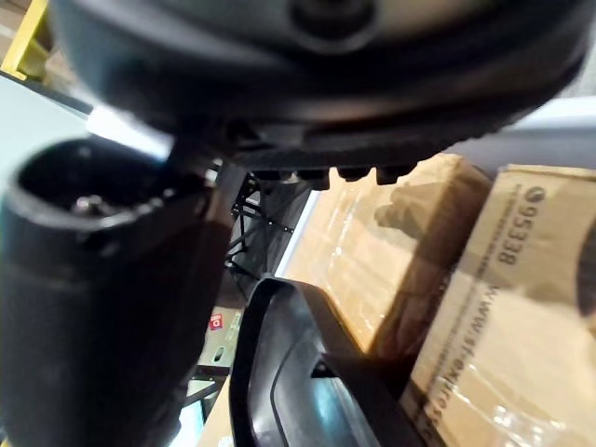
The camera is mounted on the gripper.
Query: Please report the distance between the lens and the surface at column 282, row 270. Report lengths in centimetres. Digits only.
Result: 30.6
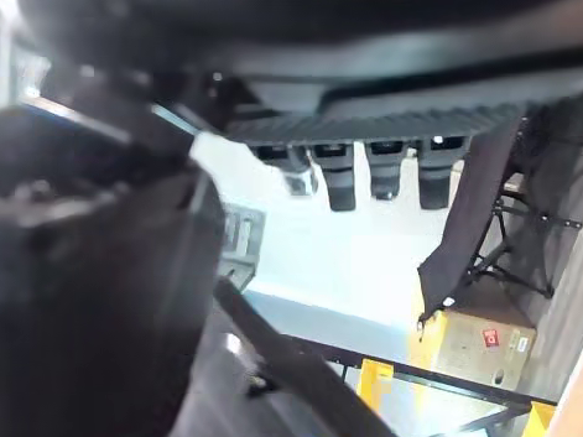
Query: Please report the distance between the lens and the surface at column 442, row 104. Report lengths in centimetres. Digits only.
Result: 6.3
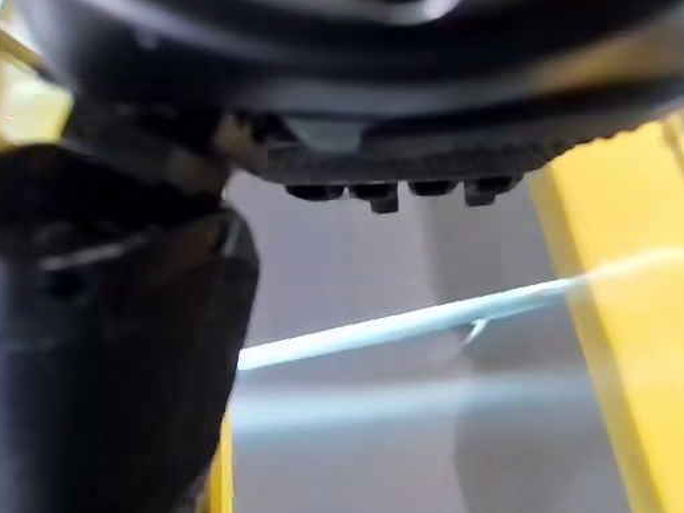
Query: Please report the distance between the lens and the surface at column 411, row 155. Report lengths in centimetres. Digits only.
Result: 6.8
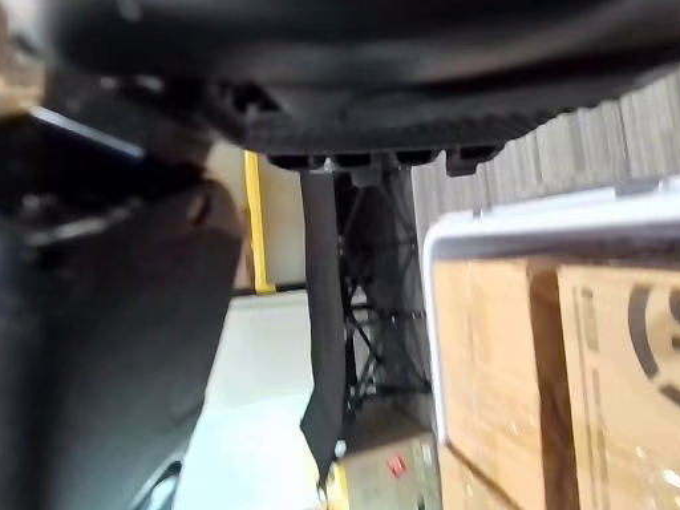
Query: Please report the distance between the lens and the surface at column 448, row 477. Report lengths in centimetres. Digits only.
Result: 47.4
